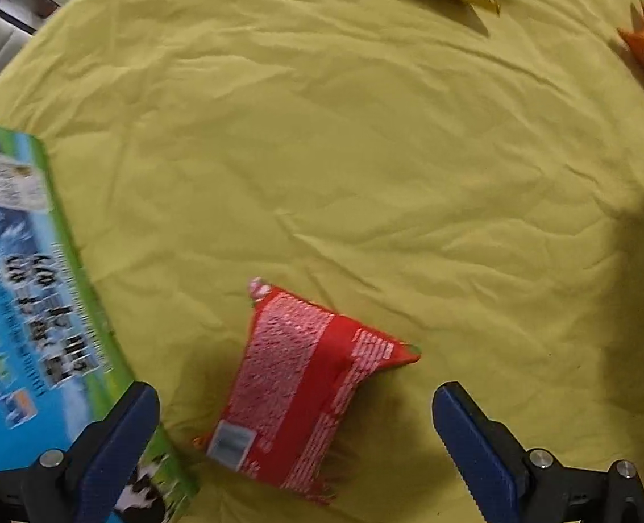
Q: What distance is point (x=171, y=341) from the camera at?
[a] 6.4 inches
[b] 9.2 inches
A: a
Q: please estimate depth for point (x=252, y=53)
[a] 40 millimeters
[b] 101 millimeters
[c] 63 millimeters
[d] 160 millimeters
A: d
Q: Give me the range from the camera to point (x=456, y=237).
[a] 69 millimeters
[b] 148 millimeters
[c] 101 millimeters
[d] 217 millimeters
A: b
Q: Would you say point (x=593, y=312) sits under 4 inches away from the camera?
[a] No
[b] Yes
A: a
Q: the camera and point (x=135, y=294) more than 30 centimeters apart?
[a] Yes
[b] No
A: b
